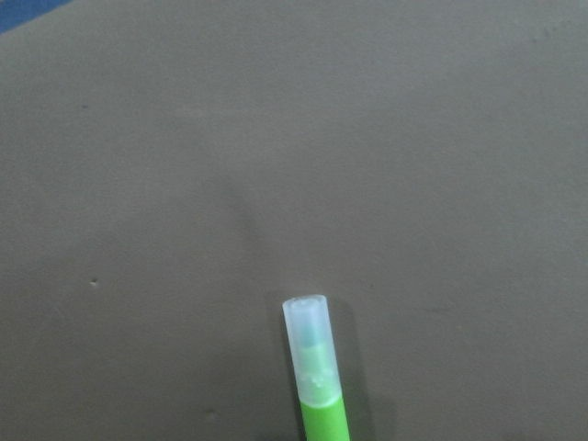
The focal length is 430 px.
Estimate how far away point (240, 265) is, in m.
0.157
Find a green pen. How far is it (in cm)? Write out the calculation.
Pixel: (305, 312)
Endpoints: (295, 373), (336, 366)
Span in the image = sqrt((336 - 295)^2 + (373 - 366)^2) = 42 px
Physical span: about 1.5 cm
Depth = focal length * physical span / span in the image = 430 * 1.5 / 42 = 15.4 cm
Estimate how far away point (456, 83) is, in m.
0.154
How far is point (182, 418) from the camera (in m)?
0.160
